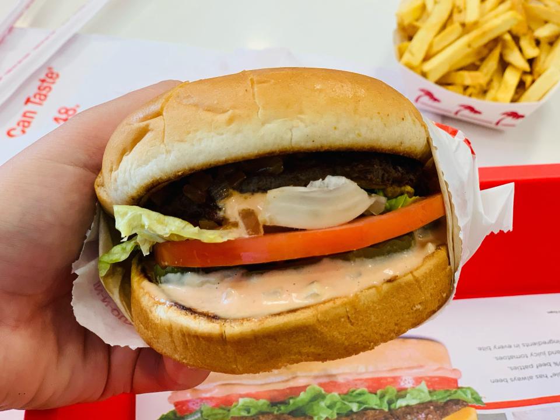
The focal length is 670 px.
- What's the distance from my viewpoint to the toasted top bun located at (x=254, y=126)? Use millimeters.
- Approximately 196 millimeters
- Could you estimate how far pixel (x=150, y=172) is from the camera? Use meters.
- Approximately 0.205 meters
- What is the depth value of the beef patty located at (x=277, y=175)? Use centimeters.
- Approximately 21.6 centimeters
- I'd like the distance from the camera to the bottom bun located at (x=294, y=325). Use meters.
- Approximately 0.199 meters
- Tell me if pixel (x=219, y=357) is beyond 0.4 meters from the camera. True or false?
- False
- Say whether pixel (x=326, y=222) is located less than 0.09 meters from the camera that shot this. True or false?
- False
